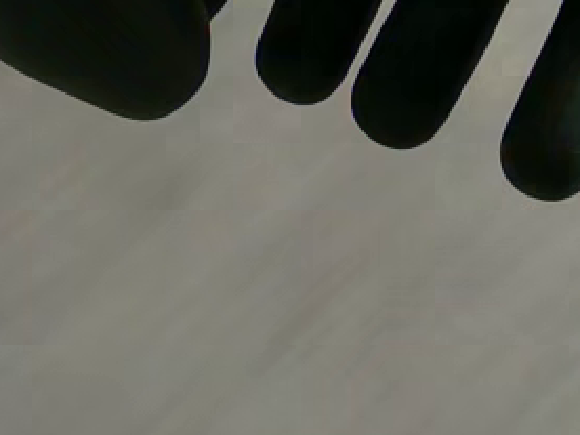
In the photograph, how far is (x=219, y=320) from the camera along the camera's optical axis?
0.511 m

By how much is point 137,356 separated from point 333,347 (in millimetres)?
119

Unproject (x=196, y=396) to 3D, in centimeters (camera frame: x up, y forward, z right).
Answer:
(-10.7, 50.5, -5.6)

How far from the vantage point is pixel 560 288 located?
54.5 centimetres

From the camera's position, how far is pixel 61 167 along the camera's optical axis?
19.86 inches

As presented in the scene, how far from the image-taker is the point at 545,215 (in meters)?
0.547

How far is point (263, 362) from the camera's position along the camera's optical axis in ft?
1.683

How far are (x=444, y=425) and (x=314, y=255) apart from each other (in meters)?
0.134

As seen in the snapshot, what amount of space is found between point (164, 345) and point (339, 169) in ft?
0.505

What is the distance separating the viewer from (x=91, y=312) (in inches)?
19.69

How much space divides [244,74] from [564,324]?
26.3 centimetres

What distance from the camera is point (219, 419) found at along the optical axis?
1.662 ft

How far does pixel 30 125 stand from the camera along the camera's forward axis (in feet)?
1.654

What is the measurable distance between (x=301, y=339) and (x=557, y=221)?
7.37 inches

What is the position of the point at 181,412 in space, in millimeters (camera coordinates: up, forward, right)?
(-116, 503, -65)

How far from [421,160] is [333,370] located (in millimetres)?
145

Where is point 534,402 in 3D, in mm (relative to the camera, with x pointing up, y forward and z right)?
(-118, 536, 157)

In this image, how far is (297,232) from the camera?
52.3cm
